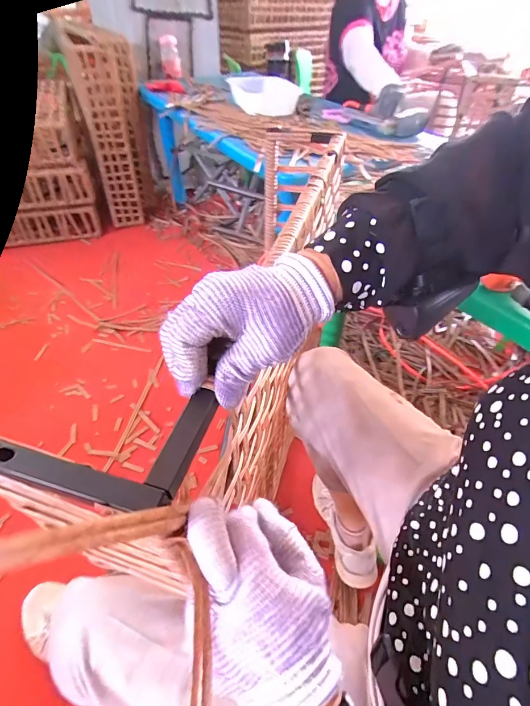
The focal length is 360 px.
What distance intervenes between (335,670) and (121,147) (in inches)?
64.46

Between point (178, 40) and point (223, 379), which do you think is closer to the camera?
point (223, 379)

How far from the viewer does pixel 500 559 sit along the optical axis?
0.160 meters

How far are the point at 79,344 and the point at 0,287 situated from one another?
46.5 cm

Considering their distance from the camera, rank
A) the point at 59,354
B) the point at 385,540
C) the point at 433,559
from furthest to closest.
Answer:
the point at 59,354 → the point at 385,540 → the point at 433,559

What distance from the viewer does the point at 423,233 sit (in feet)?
0.764

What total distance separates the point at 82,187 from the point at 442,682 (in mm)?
1694

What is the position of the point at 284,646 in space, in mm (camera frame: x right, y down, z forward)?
(10, 154, 186)

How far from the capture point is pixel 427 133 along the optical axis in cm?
103.1

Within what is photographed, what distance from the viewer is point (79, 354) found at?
108.3 centimetres

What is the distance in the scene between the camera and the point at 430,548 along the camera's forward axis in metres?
0.261

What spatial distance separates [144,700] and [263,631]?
0.681 feet

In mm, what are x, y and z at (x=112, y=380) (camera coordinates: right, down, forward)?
(-439, 79, 1023)

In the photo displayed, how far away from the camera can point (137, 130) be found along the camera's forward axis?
153.4cm

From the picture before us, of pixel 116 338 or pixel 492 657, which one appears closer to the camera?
pixel 492 657

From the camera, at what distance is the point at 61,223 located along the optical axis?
1484 millimetres

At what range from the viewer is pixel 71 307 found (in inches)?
48.36

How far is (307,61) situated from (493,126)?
2143 millimetres

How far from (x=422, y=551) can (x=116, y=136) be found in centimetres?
160.3

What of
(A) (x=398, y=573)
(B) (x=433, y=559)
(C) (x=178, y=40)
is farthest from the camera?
(C) (x=178, y=40)

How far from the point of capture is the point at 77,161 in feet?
4.534

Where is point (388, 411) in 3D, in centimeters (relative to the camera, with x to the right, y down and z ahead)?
(16.9, 8.0, 48.5)

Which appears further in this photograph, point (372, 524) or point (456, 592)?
point (372, 524)
